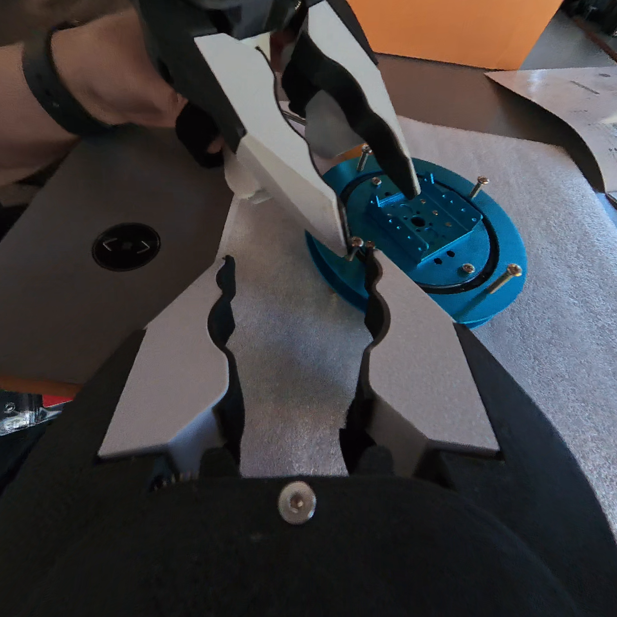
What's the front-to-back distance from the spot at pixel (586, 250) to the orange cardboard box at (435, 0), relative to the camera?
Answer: Just about 3.0 in.
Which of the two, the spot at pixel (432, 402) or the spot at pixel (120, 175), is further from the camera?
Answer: It's the spot at pixel (120, 175).
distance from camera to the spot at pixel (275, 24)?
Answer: It's roughly 5.4 in from the lens.
